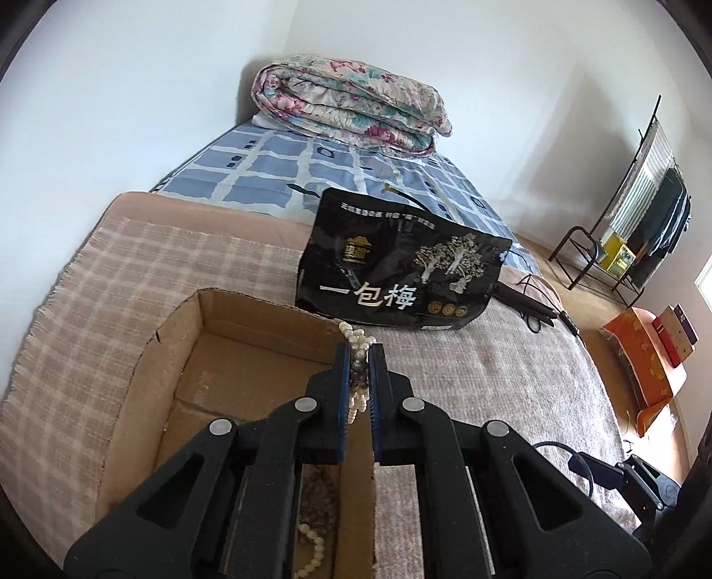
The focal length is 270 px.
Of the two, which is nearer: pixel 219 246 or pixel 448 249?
pixel 448 249

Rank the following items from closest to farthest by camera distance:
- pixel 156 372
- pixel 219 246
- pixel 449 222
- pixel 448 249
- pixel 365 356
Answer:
pixel 365 356, pixel 156 372, pixel 449 222, pixel 448 249, pixel 219 246

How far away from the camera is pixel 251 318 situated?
0.233 metres

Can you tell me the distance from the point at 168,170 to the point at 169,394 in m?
0.526

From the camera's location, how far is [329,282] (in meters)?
0.272

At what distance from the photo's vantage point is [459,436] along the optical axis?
69 millimetres

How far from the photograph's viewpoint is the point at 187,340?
213 millimetres

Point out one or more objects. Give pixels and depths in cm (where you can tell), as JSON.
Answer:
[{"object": "open cardboard box", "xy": [178, 339], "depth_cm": 19.8}, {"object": "white pearl necklace", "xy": [356, 341]}]

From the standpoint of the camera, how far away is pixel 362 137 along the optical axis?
914 mm

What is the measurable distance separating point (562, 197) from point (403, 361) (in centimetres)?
209.8

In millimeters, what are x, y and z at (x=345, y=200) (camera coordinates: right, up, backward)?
(-11, 71, -235)

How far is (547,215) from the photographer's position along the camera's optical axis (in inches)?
66.62

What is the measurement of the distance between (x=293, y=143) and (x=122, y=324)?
2.430 ft

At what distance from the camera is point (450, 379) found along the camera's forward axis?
0.302 m

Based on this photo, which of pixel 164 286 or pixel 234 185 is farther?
pixel 234 185

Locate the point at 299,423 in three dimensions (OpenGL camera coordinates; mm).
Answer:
(-16, -40, -68)

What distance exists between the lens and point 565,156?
1357 mm

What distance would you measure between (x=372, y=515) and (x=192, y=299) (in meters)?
0.215
